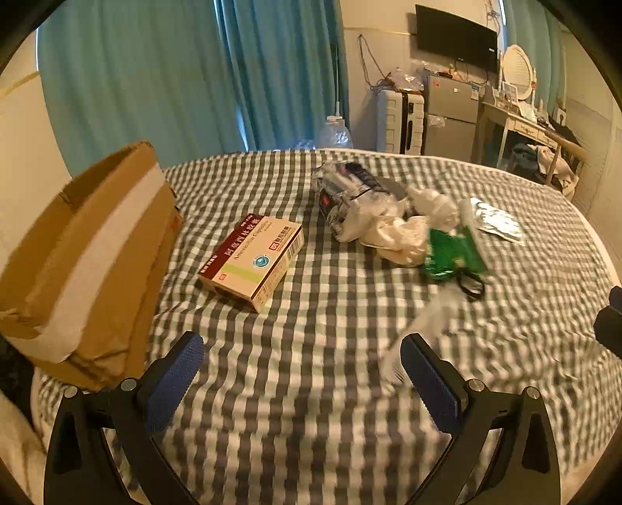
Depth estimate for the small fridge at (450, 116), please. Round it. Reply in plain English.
The camera sees the small fridge at (450, 116) at a depth of 111 centimetres.
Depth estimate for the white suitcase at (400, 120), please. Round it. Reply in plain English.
The camera sees the white suitcase at (400, 120) at a depth of 122 centimetres.
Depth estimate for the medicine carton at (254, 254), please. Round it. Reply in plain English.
The camera sees the medicine carton at (254, 254) at a depth of 23 centimetres.
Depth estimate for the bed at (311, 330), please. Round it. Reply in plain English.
The camera sees the bed at (311, 330) at a depth of 20 centimetres.
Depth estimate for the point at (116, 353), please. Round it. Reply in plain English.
The camera sees the point at (116, 353) at a depth of 14 centimetres.
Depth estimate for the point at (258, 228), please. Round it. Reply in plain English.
The camera sees the point at (258, 228) at a depth of 26 centimetres.
